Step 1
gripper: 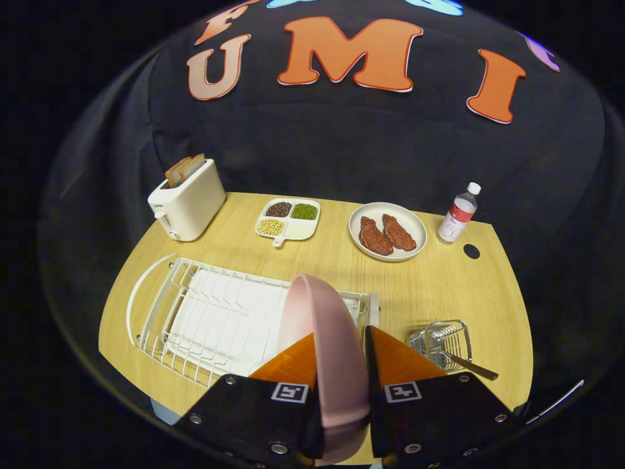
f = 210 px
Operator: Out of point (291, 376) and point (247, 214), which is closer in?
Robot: point (291, 376)
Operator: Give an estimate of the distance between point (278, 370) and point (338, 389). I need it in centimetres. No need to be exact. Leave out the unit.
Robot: 3
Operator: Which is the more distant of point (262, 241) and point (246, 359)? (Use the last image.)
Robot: point (262, 241)
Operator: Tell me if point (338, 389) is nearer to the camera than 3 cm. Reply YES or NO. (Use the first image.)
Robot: NO.
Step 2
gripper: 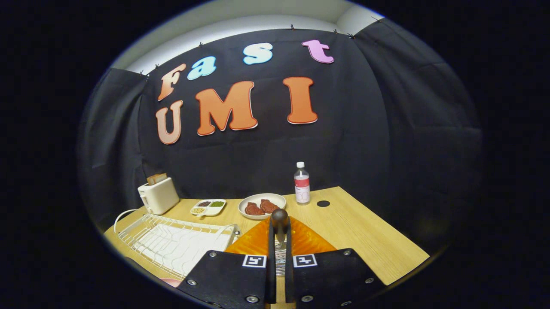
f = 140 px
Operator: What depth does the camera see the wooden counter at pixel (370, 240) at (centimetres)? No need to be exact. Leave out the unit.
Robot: 24
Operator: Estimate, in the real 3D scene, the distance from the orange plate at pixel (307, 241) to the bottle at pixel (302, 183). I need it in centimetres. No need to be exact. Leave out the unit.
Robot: 42
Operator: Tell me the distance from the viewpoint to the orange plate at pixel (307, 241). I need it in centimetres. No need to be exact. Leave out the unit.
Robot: 9
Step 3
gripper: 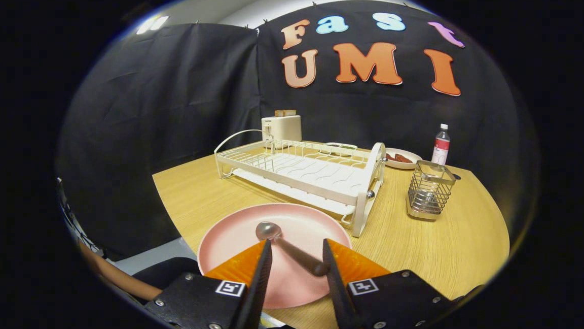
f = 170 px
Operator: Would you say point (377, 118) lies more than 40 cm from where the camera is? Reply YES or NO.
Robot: YES.
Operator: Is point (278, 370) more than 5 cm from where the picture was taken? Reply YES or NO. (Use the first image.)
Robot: YES.
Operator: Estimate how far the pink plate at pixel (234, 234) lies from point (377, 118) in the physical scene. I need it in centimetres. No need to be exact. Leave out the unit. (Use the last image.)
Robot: 78
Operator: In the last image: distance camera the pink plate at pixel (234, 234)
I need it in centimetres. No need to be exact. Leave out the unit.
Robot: 22
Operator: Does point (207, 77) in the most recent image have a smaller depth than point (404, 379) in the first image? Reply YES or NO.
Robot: NO.
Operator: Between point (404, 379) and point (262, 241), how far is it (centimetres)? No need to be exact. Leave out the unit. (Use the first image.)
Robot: 45
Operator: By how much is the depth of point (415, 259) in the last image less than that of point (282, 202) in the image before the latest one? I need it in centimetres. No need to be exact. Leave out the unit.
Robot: 39
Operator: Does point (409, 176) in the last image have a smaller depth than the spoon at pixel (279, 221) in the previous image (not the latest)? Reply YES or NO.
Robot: NO.
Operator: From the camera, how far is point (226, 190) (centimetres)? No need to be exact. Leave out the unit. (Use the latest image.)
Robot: 38
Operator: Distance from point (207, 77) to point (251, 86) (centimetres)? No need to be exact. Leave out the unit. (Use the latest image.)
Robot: 34
